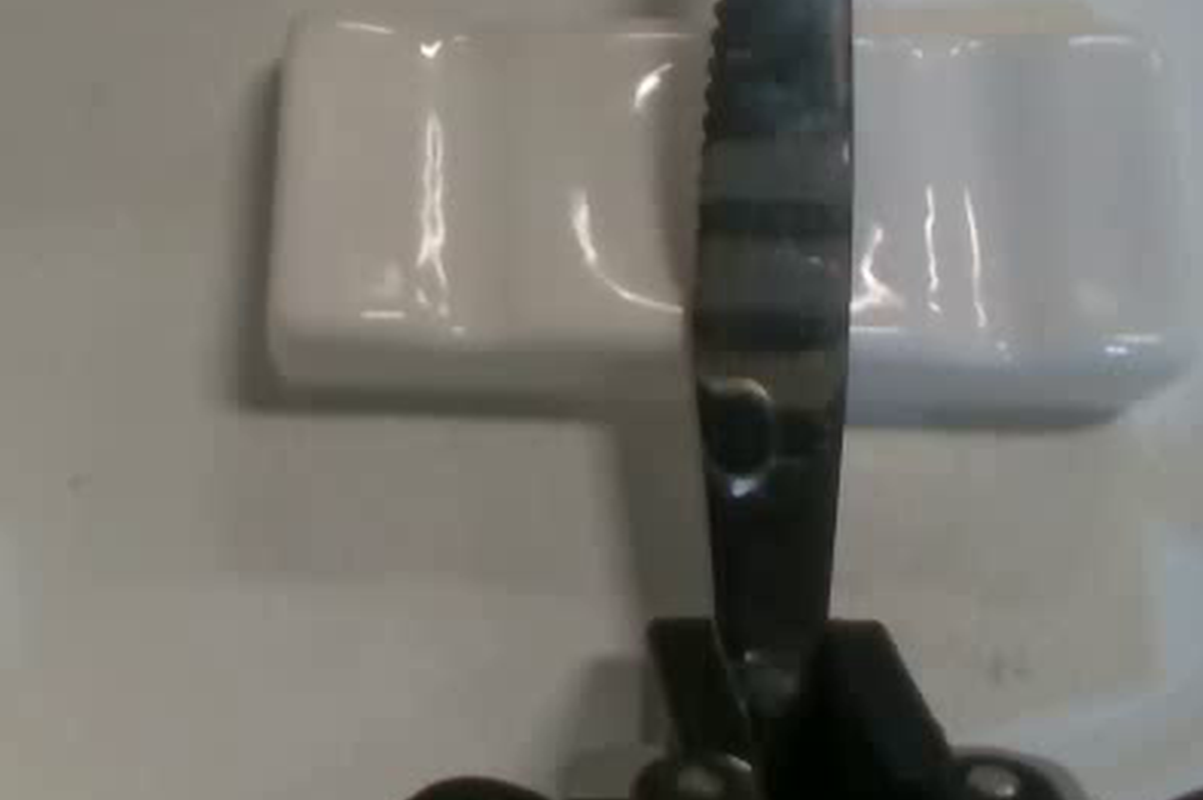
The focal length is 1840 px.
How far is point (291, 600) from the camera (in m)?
0.202
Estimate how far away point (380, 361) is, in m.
0.195
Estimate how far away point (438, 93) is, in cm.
19.8
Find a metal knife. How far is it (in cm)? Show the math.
Location: (777, 181)
Endpoints: (699, 200), (849, 203)
Apparent size = √((849 − 699)² + (203 − 200)²) = 150 px
Real size ≈ 1.5 cm
Distance = focal length × real size ÷ apparent size = 1840 × 1.5 ÷ 150 = 18.4 cm
